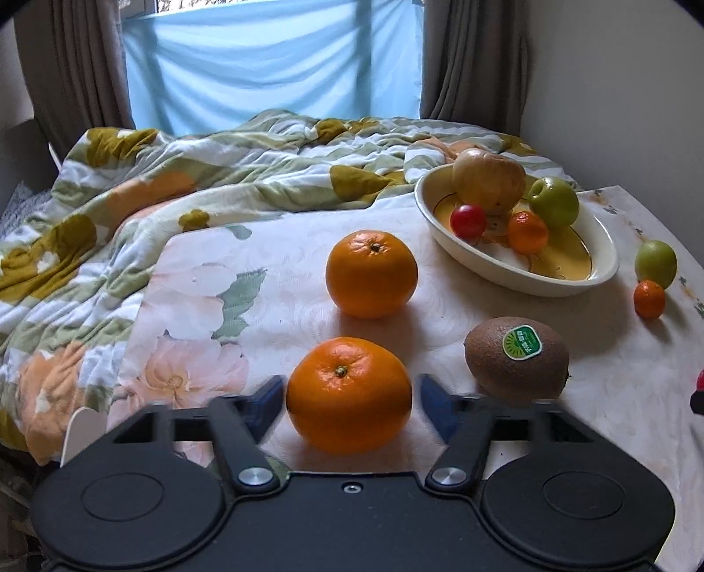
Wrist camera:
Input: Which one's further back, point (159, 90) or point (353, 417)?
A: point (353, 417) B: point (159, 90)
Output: B
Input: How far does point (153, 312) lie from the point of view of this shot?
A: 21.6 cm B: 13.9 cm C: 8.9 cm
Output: A
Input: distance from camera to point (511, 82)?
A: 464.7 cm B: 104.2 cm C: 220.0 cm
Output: B
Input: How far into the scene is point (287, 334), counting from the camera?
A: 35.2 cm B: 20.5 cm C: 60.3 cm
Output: B
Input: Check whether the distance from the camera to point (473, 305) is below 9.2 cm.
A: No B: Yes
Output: A
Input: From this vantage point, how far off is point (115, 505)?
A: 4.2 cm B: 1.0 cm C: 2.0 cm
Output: A
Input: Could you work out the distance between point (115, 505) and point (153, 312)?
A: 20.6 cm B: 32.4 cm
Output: A
